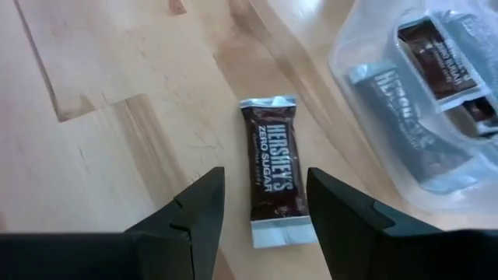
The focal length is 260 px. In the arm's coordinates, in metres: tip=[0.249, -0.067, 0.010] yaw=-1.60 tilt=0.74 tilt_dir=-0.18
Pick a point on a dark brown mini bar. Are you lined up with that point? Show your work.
Dark brown mini bar: pixel (271, 175)
Where the gripper would land if it went straight down: (264, 190)
Offset right in the picture ~ 0.004 m
Offset up in the picture ~ 0.008 m
Picture right, in the arm's axes = (cos(yaw), sin(yaw)) = (cos(-1.60), sin(-1.60)) = (-0.029, -1.000)
Picture up, in the arm's axes = (-sin(yaw), cos(yaw)) = (1.000, -0.029)
Move = offset right * picture right + offset up * picture up = 0.004 * (-0.029, -1.000) + 0.008 * (1.000, -0.029) = (0.008, -0.004) m
New position = tip + move = (0.249, -0.067) + (0.008, -0.004) = (0.257, -0.071) m
Length of the move = sqrt(0.008**2 + (-0.004)**2) = 0.009 m
Lined up (within 0.02 m)? 0.009 < 0.02, so yes
